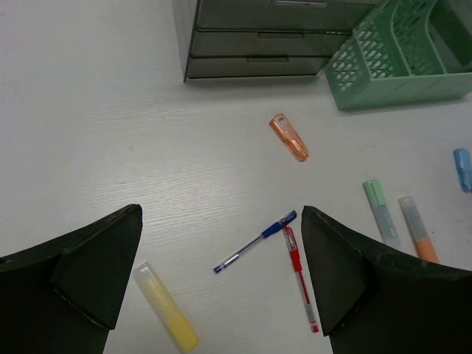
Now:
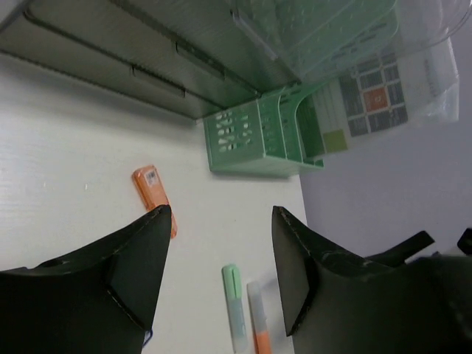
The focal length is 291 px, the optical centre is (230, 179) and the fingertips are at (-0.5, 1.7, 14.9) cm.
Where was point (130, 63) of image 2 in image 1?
[246, 56]
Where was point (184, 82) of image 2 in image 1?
[286, 51]
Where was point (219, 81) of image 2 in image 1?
[301, 40]
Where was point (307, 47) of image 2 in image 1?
out of view
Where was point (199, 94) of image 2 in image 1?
[300, 55]
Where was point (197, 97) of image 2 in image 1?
[300, 58]
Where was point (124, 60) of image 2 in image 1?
[242, 55]
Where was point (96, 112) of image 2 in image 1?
[241, 91]
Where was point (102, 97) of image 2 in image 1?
[242, 82]
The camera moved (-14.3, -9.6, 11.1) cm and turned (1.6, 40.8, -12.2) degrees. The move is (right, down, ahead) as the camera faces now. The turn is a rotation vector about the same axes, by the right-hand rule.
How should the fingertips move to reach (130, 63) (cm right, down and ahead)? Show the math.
Same point in image 1: (246, 56)
Lens distortion: small
With the camera's turn undone = (246, 56) rotated by (-1.6, -40.8, 12.2) degrees = (44, 22)
Parallax in x = 44 - 130 = -86 px
Pixels from centre = 44 - 230 = -186 px
Depth = (focal length * move right - pixels from centre * move ahead) / parallax = (291 * (-14.3) - (-186) * 11.1) / (-86) = (-4161.3 - (-2064.6)) / (-86) = -2096.7 / (-86) = 24.4 cm
Right of the camera = (x - centre x) * depth / focal length = (130 - 230) * 24.4 / 291 = -8.4 cm
Down from the camera = (y - centre y) * depth / focal length = (63 - 179) * 24.4 / 291 = -9.7 cm
From the fingertips = (right, down, depth) - fingertips = (-8.4, -9.7, 24.4) - (-0.5, 1.7, 14.9) = (-7.9, -11.4, 9.5) cm
Between the fingers? no
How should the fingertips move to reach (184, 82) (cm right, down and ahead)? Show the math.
Same point in image 1: (286, 51)
Lens distortion: small
With the camera's turn undone = (286, 51) rotated by (-1.6, -40.8, 12.2) degrees = (95, 41)
Parallax in x = 95 - 184 = -89 px
Pixels from centre = 95 - 230 = -135 px
Depth = (focal length * move right - pixels from centre * move ahead) / parallax = (291 * (-14.3) - (-135) * 11.1) / (-89) = (-4161.3 - (-1498.5)) / (-89) = -2662.8 / (-89) = 29.9 cm
Right of the camera = (x - centre x) * depth / focal length = (184 - 230) * 29.9 / 291 = -4.7 cm
Down from the camera = (y - centre y) * depth / focal length = (82 - 179) * 29.9 / 291 = -10.0 cm
From the fingertips = (right, down, depth) - fingertips = (-4.7, -10.0, 29.9) - (-0.5, 1.7, 14.9) = (-4.2, -11.7, 15.0) cm
Between the fingers? no
